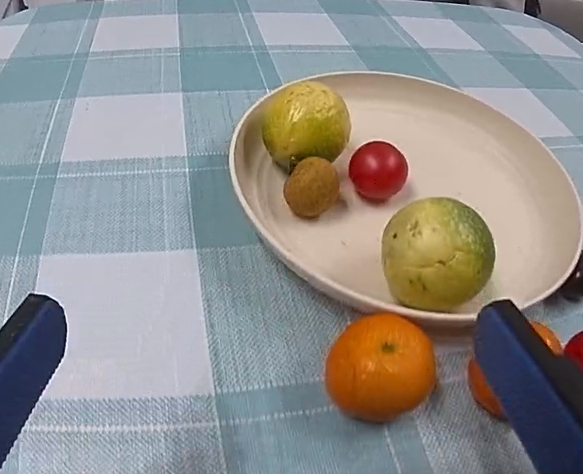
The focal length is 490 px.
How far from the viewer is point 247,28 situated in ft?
1.355

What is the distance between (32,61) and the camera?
33.9cm

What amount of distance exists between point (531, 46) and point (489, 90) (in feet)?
0.519

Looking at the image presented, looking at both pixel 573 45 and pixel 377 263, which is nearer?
pixel 377 263

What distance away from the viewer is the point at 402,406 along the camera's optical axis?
16.5 cm

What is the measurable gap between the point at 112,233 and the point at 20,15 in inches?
13.06

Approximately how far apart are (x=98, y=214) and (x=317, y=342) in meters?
0.127

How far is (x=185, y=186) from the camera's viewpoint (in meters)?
0.262

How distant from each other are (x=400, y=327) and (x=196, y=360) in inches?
3.19

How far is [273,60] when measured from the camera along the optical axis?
0.374 metres

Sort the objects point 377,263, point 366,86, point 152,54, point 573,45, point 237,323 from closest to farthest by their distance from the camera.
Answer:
point 237,323 < point 377,263 < point 366,86 < point 152,54 < point 573,45

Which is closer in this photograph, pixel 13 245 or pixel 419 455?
pixel 419 455

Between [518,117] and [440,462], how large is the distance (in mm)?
287

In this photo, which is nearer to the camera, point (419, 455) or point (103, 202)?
point (419, 455)

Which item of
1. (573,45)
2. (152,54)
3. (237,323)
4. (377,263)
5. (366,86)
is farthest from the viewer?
(573,45)

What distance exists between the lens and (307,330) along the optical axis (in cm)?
20.8

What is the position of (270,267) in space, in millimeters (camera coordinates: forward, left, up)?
(230, 10, -14)

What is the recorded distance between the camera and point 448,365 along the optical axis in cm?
20.2

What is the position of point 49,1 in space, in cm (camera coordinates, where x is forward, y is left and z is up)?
(98.8, 59.3, 55.6)

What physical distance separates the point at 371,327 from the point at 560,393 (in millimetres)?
98

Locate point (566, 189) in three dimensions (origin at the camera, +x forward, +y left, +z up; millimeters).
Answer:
(254, -161, 22)

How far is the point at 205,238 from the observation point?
237 mm

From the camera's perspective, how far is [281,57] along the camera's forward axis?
37.8 cm
